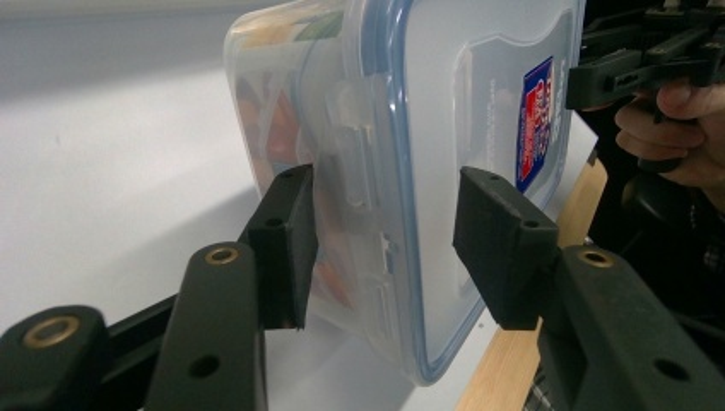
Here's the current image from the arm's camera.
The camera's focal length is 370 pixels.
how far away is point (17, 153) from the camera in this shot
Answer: I'd say 0.141 meters.
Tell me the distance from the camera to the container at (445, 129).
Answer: Its depth is about 0.121 meters.
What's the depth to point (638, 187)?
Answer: I'd estimate 0.382 meters.
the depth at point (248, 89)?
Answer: Point (248, 89) sits about 0.139 meters away.
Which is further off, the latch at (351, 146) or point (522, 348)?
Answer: Point (522, 348), it's more distant.
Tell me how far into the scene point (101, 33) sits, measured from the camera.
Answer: The camera is 0.186 meters from point (101, 33).
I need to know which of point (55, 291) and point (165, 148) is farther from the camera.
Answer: Farther: point (165, 148)
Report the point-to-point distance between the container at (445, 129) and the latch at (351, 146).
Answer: It's about 0.035 meters.
